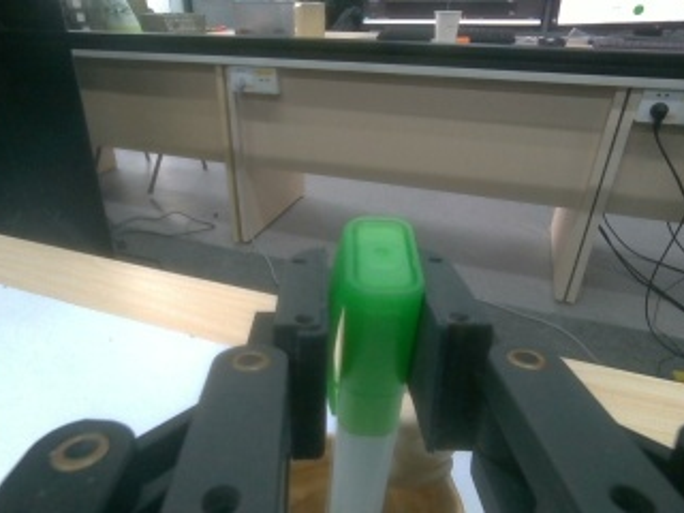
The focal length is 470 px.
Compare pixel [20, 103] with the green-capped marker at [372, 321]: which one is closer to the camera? The green-capped marker at [372, 321]
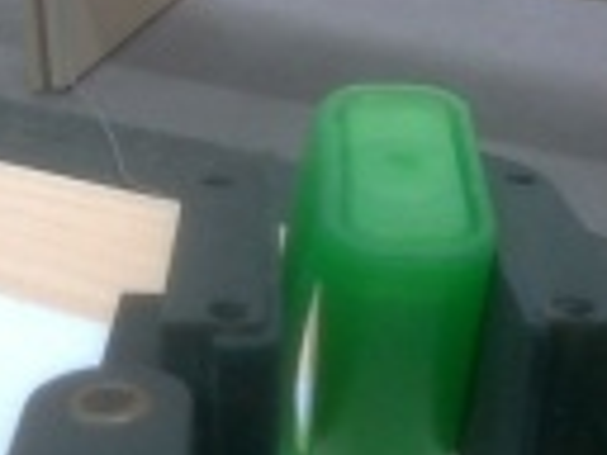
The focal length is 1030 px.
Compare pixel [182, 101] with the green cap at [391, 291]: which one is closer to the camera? The green cap at [391, 291]
